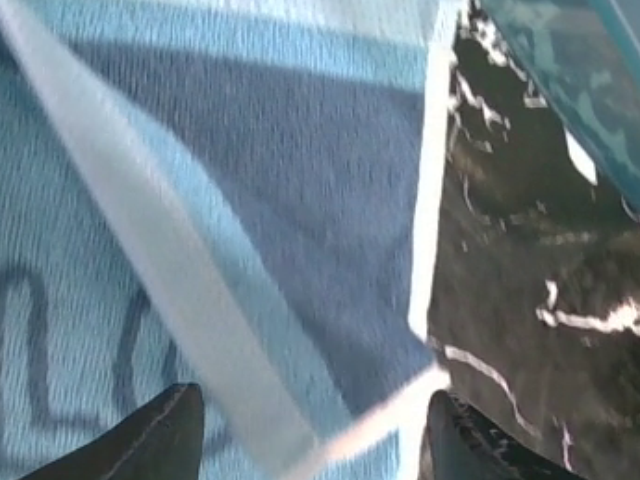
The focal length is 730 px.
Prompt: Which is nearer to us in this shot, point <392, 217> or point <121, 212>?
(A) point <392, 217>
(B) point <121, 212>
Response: (B) point <121, 212>

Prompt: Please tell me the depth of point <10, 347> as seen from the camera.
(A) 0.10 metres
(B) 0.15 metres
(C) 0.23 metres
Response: (B) 0.15 metres

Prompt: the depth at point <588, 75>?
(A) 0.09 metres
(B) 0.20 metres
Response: (B) 0.20 metres

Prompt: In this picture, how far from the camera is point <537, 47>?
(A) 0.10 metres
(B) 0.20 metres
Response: (B) 0.20 metres

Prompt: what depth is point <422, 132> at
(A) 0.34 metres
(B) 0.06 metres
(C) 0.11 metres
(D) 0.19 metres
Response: (D) 0.19 metres

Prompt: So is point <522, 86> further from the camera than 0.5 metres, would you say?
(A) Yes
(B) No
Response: (B) No

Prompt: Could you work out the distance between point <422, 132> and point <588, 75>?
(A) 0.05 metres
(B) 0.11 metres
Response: (A) 0.05 metres

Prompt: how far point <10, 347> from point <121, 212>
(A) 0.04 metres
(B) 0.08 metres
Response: (A) 0.04 metres

